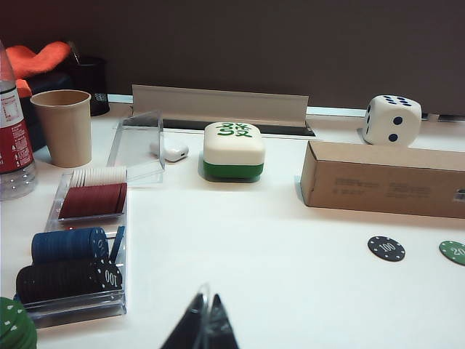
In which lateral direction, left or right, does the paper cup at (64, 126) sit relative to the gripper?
Left
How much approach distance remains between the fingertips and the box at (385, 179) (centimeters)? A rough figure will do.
29cm
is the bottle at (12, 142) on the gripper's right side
No
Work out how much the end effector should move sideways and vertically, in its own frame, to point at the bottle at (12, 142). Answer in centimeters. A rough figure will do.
Left by 25cm; down by 7cm
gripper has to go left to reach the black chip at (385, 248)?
No
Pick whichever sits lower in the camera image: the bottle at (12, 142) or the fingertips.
The fingertips
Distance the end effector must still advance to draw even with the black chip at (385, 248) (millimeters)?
216mm
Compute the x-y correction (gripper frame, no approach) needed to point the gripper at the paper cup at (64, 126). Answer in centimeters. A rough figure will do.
Left by 22cm; down by 8cm
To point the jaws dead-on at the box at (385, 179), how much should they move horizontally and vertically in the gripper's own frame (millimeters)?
Right by 186mm; down by 122mm
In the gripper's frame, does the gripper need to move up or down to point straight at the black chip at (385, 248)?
Down
